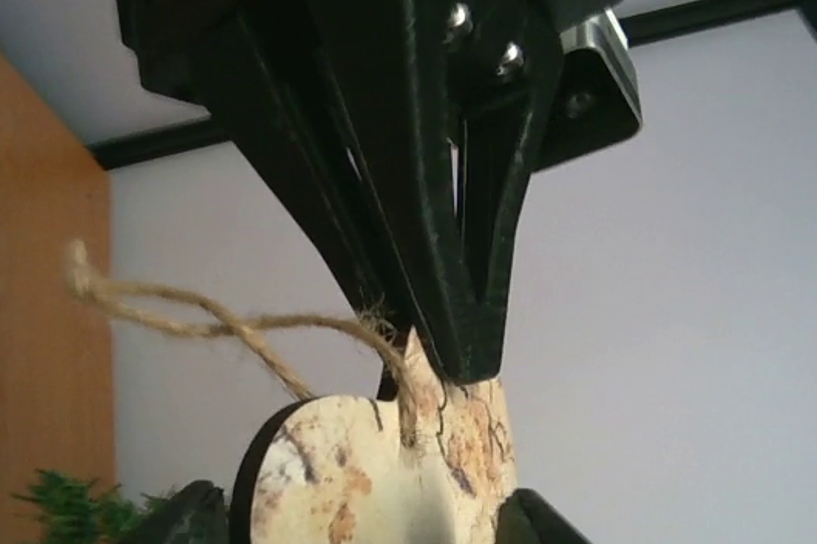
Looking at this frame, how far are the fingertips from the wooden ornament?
1.1 cm
